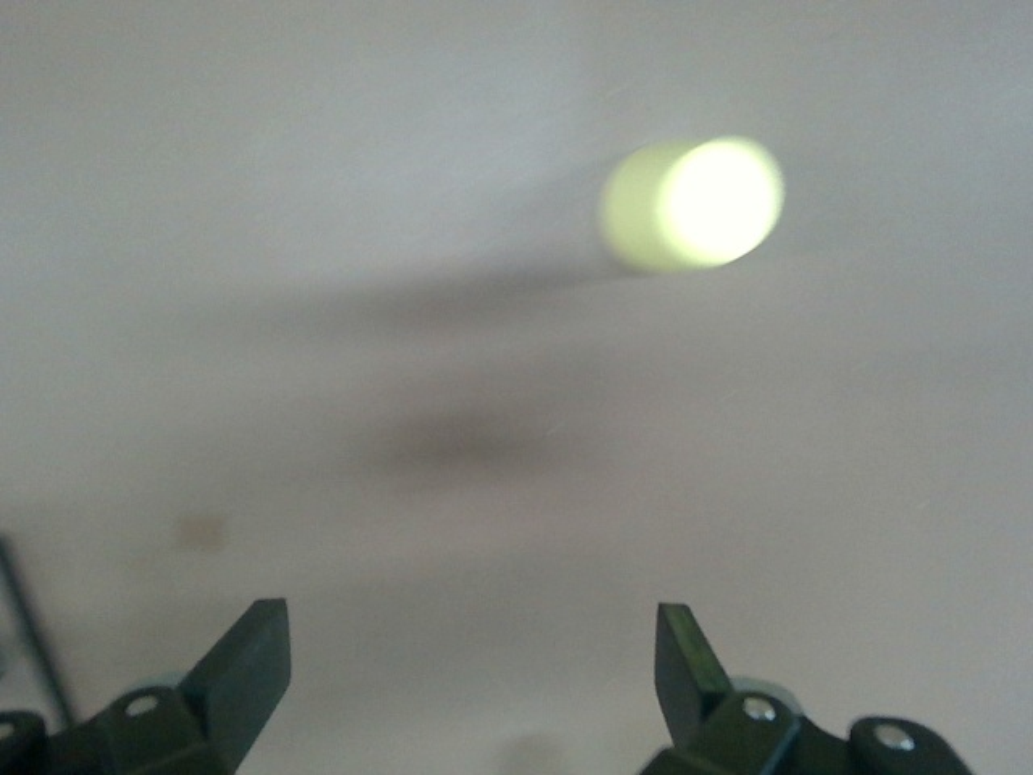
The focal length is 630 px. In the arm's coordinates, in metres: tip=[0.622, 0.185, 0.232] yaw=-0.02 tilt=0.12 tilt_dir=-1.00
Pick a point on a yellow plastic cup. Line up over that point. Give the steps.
Yellow plastic cup: pixel (696, 204)
Spot straight below the gripper: (473, 404)
Gap right in the image ≈ 0.106 m
Gap up in the image ≈ 0.115 m
Image right, in the arm's axes = (cos(yaw), sin(yaw)) = (cos(-0.02), sin(-0.02)) = (1.000, -0.020)
Image up, in the arm's axes = (-sin(yaw), cos(yaw)) = (0.020, 1.000)
Move = gap right × image right + gap up × image up = 0.106 × (1.000, -0.020) + 0.115 × (0.020, 1.000) = (0.108, 0.113) m
New position = tip + move = (0.622, 0.185) + (0.108, 0.113) = (0.730, 0.298) m
Distance to move = √(0.108² + 0.113²) = 0.156 m
Lined up before the move (within 0.02 m)? 0.156 ≥ 0.02, so no
